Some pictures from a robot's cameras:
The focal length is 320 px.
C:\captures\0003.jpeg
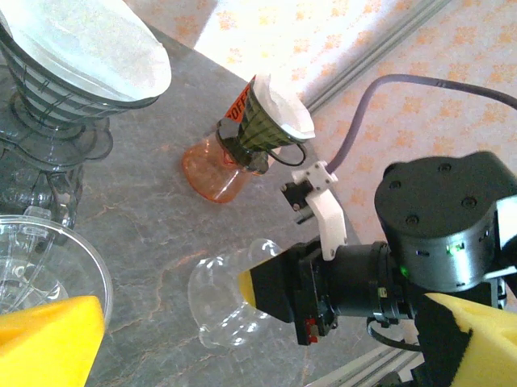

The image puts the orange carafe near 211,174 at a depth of 442 millimetres.
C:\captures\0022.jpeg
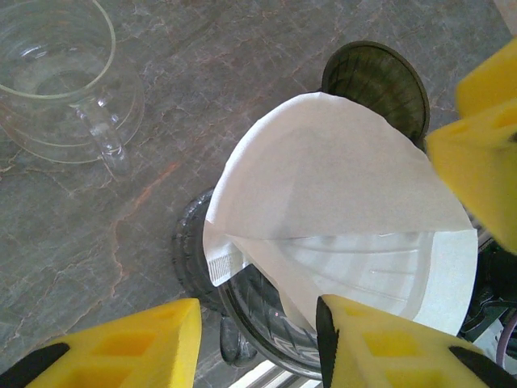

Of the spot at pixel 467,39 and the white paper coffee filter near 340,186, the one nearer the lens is the white paper coffee filter near 340,186.
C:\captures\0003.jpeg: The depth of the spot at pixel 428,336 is 88 millimetres.
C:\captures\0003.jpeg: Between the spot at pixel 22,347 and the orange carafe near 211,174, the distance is 382 millimetres.
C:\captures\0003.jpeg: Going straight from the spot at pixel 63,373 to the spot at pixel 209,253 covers 346 millimetres.
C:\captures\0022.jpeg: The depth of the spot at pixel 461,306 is 133 millimetres.
